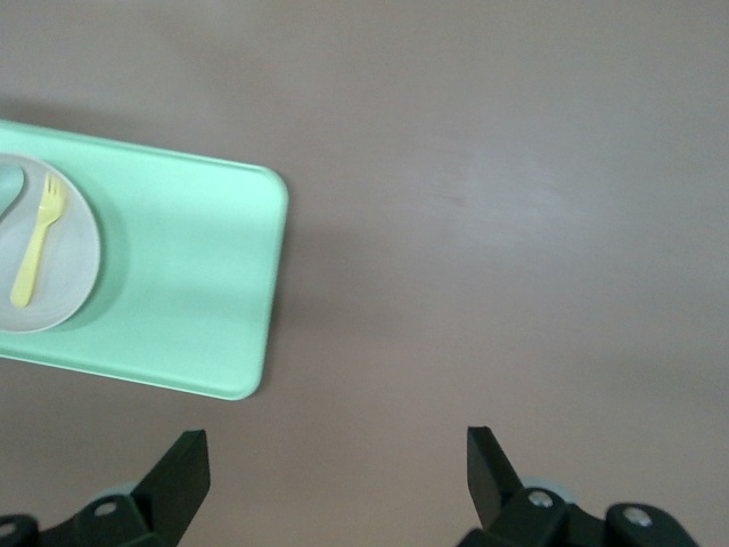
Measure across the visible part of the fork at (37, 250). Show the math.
Actual size ~ 15.3 cm
Edge pixels: (20, 306), (59, 179)
Size in the image = sqrt((59 - 20)**2 + (306 - 179)**2) = 133 px
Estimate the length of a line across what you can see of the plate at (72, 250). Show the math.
Actual size ~ 17.8 cm
Edge pixels: (50, 166), (50, 327)
Size in the image = 327 - 166 = 161 px
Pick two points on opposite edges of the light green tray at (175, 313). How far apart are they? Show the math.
Actual size ~ 26.5 cm
Edge pixels: (107, 375), (148, 148)
Size in the image = sqrt((148 - 107)**2 + (375 - 148)**2) = 231 px
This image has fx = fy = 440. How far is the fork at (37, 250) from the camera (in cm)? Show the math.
Distance = focal length * actual size / size in the image = 440 * 15.3 / 133 = 50.6 cm
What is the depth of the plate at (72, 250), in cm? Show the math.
Distance = focal length * actual size / size in the image = 440 * 17.8 / 161 = 48.6 cm
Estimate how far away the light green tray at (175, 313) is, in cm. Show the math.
Distance = focal length * actual size / size in the image = 440 * 26.5 / 231 = 50.5 cm
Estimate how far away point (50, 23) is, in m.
0.469
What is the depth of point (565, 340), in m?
0.487
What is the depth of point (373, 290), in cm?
49.0
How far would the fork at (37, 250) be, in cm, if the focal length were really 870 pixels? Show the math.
Distance = focal length * actual size / size in the image = 870 * 15.3 / 133 = 100.1 cm
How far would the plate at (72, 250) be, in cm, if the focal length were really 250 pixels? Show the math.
Distance = focal length * actual size / size in the image = 250 * 17.8 / 161 = 27.6 cm
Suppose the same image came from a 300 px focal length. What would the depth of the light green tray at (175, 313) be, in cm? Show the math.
Distance = focal length * actual size / size in the image = 300 * 26.5 / 231 = 34.4 cm
